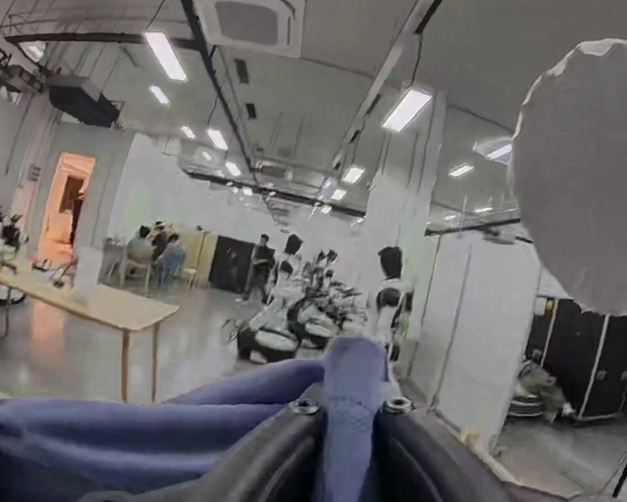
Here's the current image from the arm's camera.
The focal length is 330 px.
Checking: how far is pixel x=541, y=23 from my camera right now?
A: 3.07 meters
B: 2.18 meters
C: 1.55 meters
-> A
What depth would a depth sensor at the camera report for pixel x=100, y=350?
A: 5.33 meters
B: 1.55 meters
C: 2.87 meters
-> C
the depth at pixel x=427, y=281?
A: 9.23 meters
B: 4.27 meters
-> B
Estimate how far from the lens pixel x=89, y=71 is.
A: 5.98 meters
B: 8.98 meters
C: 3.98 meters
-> A
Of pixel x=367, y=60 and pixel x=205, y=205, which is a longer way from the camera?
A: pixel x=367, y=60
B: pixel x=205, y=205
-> B
